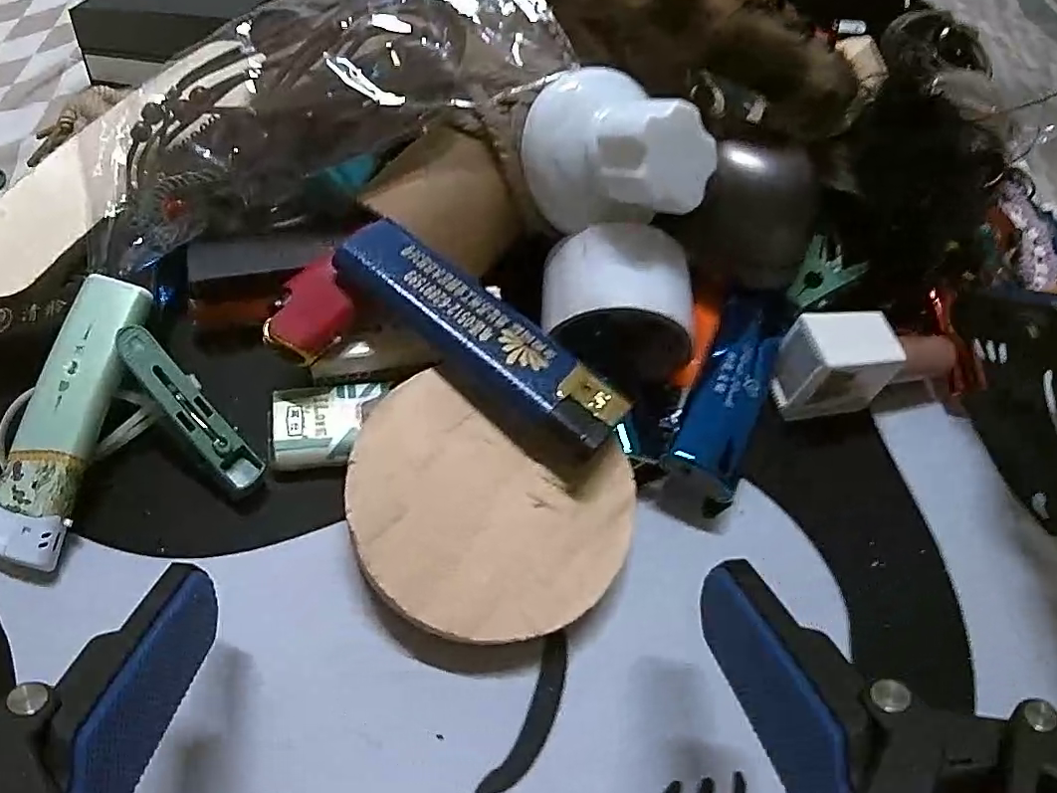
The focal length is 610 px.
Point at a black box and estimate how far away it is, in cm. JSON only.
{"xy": [194, 4], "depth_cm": 20.1}
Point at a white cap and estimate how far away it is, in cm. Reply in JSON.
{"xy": [617, 153], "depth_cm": 13.7}
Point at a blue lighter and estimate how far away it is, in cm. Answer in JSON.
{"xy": [478, 332], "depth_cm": 14.0}
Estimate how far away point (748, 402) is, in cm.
15.7
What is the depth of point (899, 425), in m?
0.18
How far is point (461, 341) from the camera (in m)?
0.14
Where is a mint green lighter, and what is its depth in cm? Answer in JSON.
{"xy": [65, 402], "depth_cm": 13.4}
